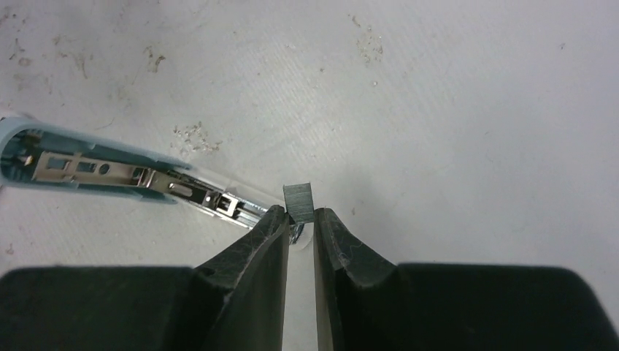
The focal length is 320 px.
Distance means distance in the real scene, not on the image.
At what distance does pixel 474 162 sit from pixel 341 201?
0.318ft

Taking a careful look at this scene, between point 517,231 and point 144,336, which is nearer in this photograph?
point 144,336

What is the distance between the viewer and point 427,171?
0.733ft

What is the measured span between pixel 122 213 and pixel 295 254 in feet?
0.44

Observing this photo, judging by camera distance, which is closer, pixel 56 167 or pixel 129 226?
pixel 56 167

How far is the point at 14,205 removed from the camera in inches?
9.62

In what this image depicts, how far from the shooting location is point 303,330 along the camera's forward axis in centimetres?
22.6

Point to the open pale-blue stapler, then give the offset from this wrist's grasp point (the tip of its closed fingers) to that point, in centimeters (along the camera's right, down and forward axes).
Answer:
(87, 164), offset (-10.5, -2.3, 0.5)

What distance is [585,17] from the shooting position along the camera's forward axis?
21.9 cm

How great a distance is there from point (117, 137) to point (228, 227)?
11.1 centimetres

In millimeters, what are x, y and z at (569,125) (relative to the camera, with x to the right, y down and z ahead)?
(183, -34, 218)

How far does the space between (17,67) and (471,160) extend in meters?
0.35

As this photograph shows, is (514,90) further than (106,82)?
No

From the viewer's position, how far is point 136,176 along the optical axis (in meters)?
0.18

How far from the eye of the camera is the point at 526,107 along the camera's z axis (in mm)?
220

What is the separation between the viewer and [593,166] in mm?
216

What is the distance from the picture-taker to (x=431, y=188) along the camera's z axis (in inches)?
8.78

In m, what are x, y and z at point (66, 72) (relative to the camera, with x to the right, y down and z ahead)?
(-0.188, -0.080, 0.245)
